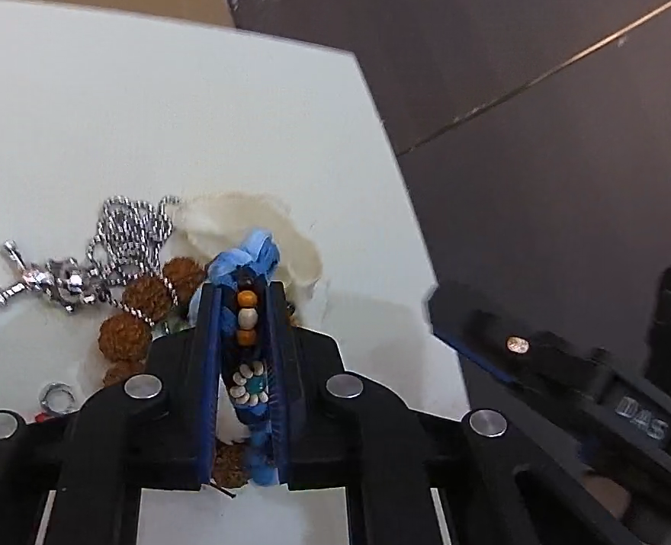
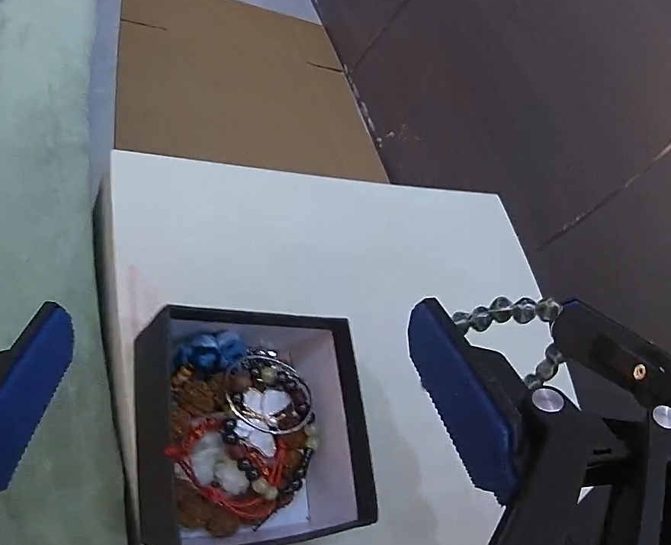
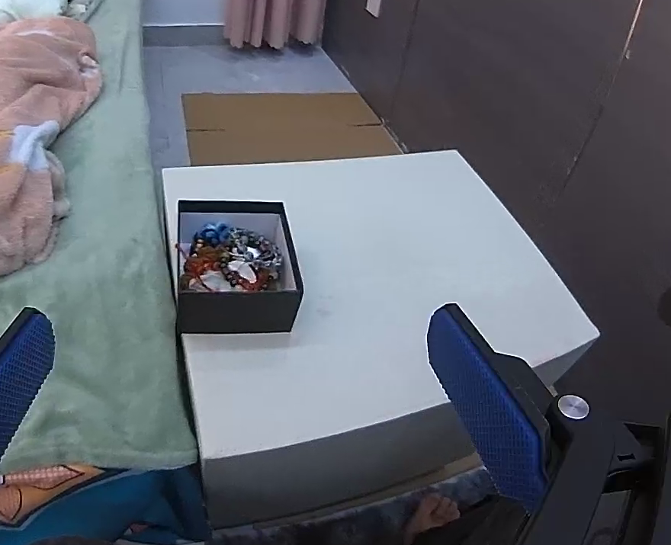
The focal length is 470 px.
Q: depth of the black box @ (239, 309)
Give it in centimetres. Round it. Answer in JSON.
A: {"estimate_cm": 40}
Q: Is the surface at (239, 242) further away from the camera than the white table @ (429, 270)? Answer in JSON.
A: {"estimate": false}
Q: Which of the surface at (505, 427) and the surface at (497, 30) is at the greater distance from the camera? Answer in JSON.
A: {"estimate": "surface at (497, 30)"}
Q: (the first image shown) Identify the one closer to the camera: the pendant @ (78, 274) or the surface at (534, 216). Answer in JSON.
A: {"estimate": "pendant @ (78, 274)"}
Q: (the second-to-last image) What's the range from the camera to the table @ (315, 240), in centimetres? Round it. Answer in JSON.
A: {"estimate_cm": 36}
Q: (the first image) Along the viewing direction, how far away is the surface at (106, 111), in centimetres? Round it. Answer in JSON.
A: {"estimate_cm": 18}
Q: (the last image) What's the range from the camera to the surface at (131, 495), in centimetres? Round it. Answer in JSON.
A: {"estimate_cm": 34}
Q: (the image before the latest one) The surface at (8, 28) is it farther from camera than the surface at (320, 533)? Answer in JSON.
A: {"estimate": true}
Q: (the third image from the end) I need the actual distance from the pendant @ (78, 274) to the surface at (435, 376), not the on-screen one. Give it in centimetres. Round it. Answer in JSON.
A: {"estimate_cm": 24}
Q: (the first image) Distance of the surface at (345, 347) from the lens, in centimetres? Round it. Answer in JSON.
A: {"estimate_cm": 26}
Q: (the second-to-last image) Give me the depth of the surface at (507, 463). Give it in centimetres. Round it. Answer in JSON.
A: {"estimate_cm": 8}
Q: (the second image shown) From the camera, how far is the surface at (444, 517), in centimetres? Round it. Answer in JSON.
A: {"estimate_cm": 31}
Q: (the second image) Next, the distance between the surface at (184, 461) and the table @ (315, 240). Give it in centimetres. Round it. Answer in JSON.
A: {"estimate_cm": 20}
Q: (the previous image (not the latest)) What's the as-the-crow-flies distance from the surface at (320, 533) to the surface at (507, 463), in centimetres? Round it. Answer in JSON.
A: {"estimate_cm": 16}
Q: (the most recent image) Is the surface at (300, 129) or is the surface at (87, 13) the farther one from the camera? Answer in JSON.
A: {"estimate": "surface at (300, 129)"}
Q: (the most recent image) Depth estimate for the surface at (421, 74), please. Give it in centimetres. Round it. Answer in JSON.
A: {"estimate_cm": 135}
